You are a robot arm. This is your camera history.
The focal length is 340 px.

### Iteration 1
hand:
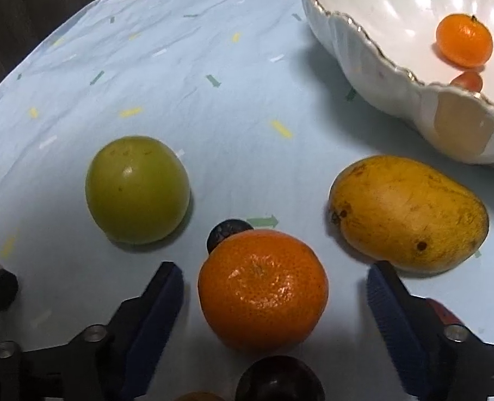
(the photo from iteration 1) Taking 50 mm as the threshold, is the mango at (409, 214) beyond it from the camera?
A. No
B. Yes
B

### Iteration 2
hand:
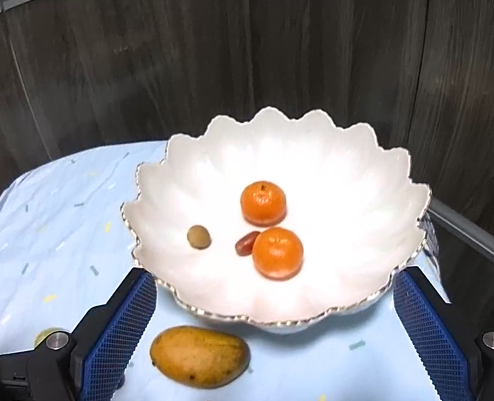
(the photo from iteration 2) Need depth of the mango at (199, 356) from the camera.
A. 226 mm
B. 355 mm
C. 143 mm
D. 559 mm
A
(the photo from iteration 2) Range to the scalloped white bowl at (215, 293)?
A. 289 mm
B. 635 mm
A
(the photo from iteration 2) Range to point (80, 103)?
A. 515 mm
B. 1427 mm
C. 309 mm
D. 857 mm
A
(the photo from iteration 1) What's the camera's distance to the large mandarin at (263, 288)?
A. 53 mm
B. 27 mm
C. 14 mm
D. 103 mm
D
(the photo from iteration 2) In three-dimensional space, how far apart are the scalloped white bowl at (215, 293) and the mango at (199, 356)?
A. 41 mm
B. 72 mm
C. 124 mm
B
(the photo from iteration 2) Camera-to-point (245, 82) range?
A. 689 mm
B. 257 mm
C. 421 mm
A
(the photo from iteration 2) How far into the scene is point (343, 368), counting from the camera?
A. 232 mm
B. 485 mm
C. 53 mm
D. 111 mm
A
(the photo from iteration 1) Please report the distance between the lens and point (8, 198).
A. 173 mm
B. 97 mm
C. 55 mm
A
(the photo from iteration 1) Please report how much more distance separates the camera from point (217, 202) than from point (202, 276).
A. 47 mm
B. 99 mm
A
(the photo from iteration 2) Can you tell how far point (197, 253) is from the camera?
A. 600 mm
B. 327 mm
B
